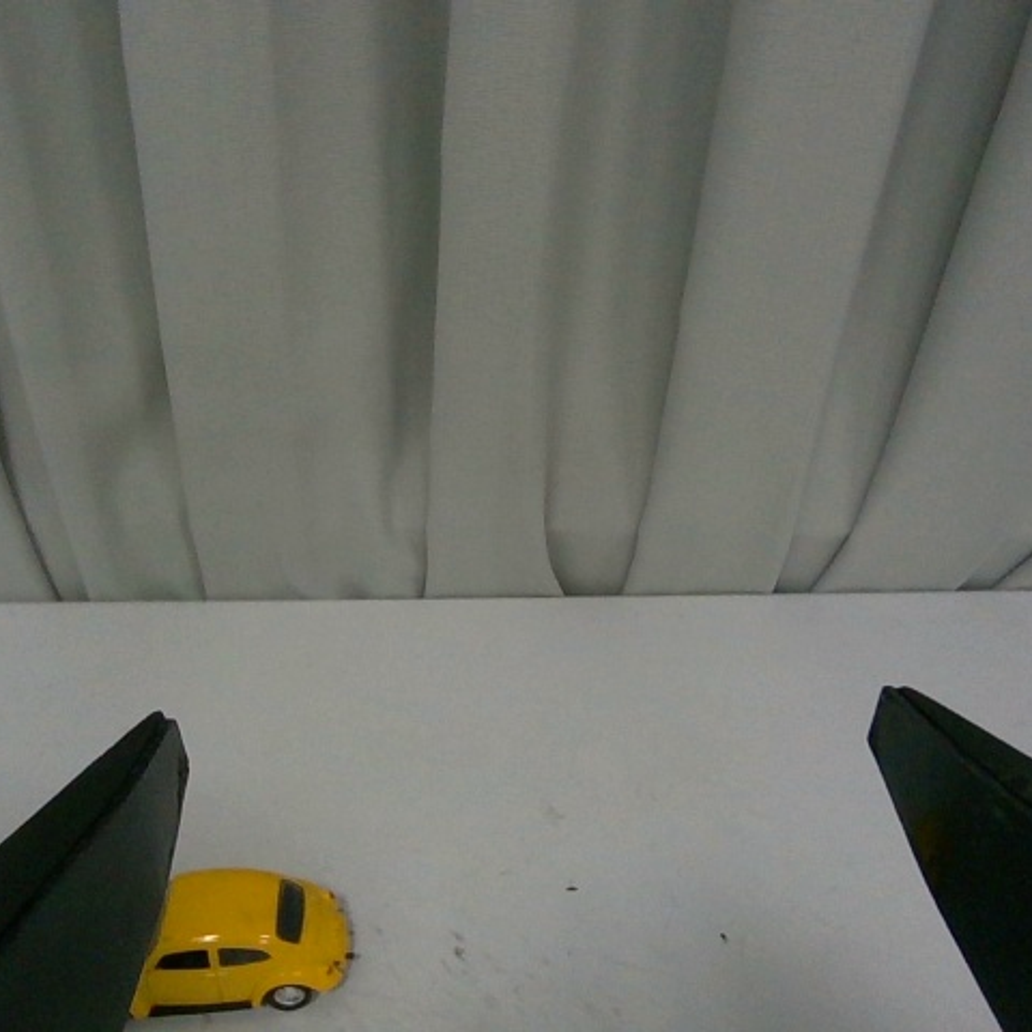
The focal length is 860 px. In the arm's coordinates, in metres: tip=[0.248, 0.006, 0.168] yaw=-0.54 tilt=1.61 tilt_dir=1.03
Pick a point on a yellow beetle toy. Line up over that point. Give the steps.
Yellow beetle toy: pixel (246, 942)
Going straight down, the gripper lands: below the picture
Offset right in the picture ≈ -0.074 m
Offset up in the picture ≈ 0.120 m
Picture right, in the arm's axes = (cos(yaw), sin(yaw)) = (cos(-0.54), sin(-0.54)) = (0.858, -0.514)
Picture up, in the arm's axes = (-sin(yaw), cos(yaw)) = (0.514, 0.858)
Move = offset right × picture right + offset up × picture up = -0.074 × (0.858, -0.514) + 0.120 × (0.514, 0.858) = (-0.002, 0.141) m
Goal = tip + move = (0.248, 0.006) + (-0.002, 0.141) = (0.246, 0.147) m
Distance to move = √((-0.002)² + 0.141²) = 0.141 m
Already lined up (within 0.02 m)? 0.141 ≥ 0.02, so no
